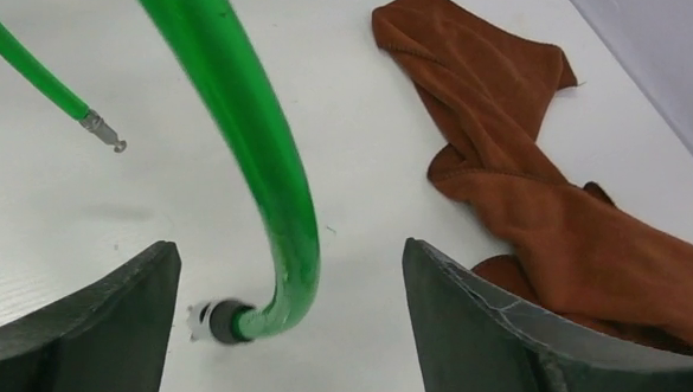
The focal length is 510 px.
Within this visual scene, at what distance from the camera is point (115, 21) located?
1.425ft

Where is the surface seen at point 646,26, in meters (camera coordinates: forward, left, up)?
(0.584, -0.322, 0.184)

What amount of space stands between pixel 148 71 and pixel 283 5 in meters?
0.15

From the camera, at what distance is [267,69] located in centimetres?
45.5

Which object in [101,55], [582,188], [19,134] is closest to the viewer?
[19,134]

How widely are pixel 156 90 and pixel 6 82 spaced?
4.61 inches

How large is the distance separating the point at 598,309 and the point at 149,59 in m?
0.41

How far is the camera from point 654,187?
1.690ft

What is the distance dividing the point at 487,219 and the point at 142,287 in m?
0.35

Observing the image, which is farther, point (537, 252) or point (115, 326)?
point (537, 252)

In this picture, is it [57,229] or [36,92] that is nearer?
[57,229]

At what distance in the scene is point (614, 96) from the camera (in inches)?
22.08

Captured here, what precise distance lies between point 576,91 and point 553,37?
75 millimetres

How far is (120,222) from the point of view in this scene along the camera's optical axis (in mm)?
357

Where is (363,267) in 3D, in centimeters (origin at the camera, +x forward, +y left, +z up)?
(39.4, -1.2, -5.4)

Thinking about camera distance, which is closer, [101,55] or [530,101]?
[101,55]

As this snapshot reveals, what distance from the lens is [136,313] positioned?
9.9 centimetres

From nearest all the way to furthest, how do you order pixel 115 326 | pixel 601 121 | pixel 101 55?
pixel 115 326 < pixel 101 55 < pixel 601 121

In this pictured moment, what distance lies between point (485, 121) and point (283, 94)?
17.8 centimetres

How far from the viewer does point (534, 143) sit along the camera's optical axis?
18.22 inches

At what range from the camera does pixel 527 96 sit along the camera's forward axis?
0.51 metres

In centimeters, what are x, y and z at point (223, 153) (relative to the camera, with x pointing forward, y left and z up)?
(40.5, 10.0, 3.4)

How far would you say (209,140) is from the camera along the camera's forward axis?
407 mm
